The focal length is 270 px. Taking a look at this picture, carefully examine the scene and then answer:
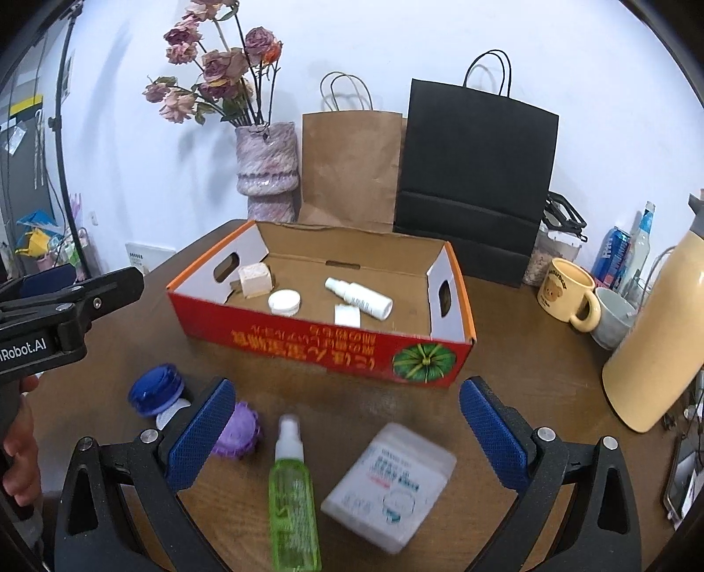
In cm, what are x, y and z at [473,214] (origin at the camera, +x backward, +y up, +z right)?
(-39.9, 13.9, 20.8)

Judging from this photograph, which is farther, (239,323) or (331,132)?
(331,132)

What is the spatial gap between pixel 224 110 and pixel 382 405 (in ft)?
1.88

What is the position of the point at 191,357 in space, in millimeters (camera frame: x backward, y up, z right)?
(-271, -69, -182)

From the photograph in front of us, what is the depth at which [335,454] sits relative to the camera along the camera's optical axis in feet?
0.65

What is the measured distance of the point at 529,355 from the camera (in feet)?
0.96

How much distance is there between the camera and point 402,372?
0.823ft

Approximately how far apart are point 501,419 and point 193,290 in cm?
33.5

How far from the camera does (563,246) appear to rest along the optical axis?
0.37 meters

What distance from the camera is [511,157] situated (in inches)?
12.78

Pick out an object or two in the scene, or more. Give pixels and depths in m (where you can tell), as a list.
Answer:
- purple gear-shaped lid [238,431]: 0.190 m
- white flat pack [390,478]: 0.147 m
- tall cream flask [656,348]
- yellow mug [568,295]: 0.330 m
- blue lid [156,390]: 0.194 m
- green spray bottle [293,493]: 0.146 m

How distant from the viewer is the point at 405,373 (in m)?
0.25

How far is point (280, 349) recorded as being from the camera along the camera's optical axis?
26.7 cm

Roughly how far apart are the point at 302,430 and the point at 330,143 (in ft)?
1.57

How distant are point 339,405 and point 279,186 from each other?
0.42m

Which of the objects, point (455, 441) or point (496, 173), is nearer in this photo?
point (455, 441)

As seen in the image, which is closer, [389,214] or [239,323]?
[239,323]

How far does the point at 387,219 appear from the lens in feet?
1.60
